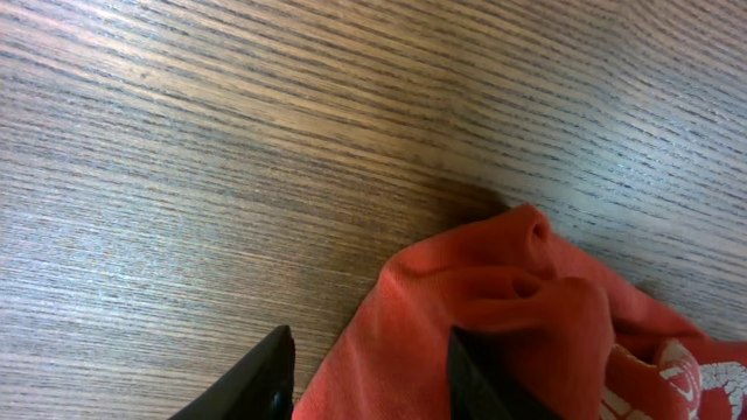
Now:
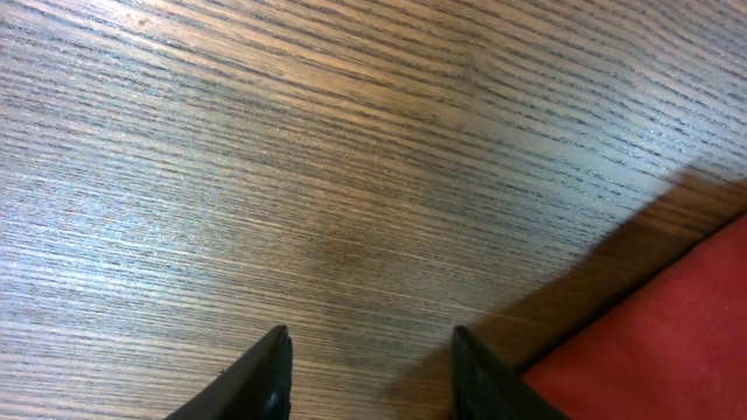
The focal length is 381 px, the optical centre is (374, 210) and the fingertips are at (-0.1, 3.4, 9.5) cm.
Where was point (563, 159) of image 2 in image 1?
[539, 192]
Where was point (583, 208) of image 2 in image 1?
[560, 237]
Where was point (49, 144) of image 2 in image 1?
[55, 186]
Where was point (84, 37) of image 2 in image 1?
[90, 90]
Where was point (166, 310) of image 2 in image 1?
[162, 340]
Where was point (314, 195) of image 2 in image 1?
[304, 229]
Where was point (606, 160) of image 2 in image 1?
[579, 193]
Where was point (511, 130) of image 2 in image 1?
[489, 167]
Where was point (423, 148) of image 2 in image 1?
[406, 185]
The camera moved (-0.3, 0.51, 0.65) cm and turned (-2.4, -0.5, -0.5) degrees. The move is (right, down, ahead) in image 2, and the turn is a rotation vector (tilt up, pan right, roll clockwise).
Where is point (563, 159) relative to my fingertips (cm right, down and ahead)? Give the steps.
In image 1: (539, 192)
Lens distortion: small
Corrected for the turn = (539, 192) rotated by (2.4, 0.5, 0.5) degrees = (544, 177)
Disparity in x = 544 - 563 = -19 px
Pixels from centre = 544 - 374 = 170 px
Depth = (focal length * move right - pixels from centre * move ahead) / disparity = (381 * (-0.3) - 170 * 0.65) / (-19) = (-114.3 - 110.5) / (-19) = -224.8 / (-19) = 11.8 cm
Right of the camera = (x - centre x) * depth / focal length = (563 - 374) * 11.8 / 381 = 5.9 cm
Down from the camera = (y - centre y) * depth / focal length = (159 - 210) * 11.8 / 381 = -1.6 cm
From the fingertips = (right, down, depth) - fingertips = (5.9, -1.6, 11.8) - (-0.1, 3.4, 9.5) = (6.0, -5.0, 2.3) cm
Would the fingertips close on that exact spot? no
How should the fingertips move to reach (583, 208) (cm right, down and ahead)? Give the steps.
In image 1: (560, 237)
Lens distortion: small
Corrected for the turn = (560, 237) rotated by (2.4, 0.5, 0.5) degrees = (564, 223)
Disparity in x = 564 - 583 = -19 px
Pixels from centre = 564 - 374 = 190 px
Depth = (focal length * move right - pixels from centre * move ahead) / disparity = (381 * (-0.3) - 190 * 0.65) / (-19) = (-114.3 - 123.5) / (-19) = -237.8 / (-19) = 12.5 cm
Right of the camera = (x - centre x) * depth / focal length = (583 - 374) * 12.5 / 381 = 6.9 cm
Down from the camera = (y - centre y) * depth / focal length = (208 - 210) * 12.5 / 381 = -0.1 cm
From the fingertips = (right, down, depth) - fingertips = (6.9, -0.1, 12.5) - (-0.1, 3.4, 9.5) = (7.0, -3.5, 3.0) cm
Would the fingertips close on that exact spot? no
